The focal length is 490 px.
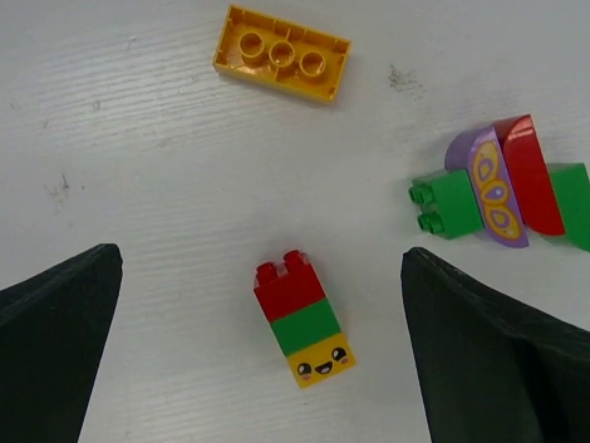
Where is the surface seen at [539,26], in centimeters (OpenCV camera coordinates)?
(13.3, -10.6, 26.7)

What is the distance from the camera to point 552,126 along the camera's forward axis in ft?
0.896

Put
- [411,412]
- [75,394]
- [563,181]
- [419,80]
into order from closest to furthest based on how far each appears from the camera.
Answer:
[75,394] → [563,181] → [419,80] → [411,412]

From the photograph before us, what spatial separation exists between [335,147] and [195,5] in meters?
0.107

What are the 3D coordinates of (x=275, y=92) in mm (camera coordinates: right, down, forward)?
(-11, -70, 263)

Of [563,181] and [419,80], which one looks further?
[419,80]

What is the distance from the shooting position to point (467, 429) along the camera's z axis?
10.0 cm

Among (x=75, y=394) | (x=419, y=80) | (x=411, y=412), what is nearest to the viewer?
(x=75, y=394)

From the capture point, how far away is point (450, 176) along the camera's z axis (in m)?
0.243

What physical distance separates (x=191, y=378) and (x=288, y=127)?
0.493ft

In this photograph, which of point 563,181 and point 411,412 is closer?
point 563,181

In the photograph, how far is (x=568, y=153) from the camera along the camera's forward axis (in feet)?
0.904

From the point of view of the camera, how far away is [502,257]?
280 mm

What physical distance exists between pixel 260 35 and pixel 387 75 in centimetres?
7.4

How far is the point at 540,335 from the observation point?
0.273 ft

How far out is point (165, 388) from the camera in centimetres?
27.7

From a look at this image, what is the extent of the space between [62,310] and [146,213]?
0.162 metres

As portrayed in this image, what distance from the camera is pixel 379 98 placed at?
266mm

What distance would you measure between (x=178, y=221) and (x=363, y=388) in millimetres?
140

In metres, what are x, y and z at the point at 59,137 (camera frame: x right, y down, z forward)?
(-0.128, -0.046, 0.259)

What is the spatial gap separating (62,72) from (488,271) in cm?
25.9

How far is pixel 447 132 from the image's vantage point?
0.887 feet

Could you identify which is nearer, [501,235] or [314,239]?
[501,235]
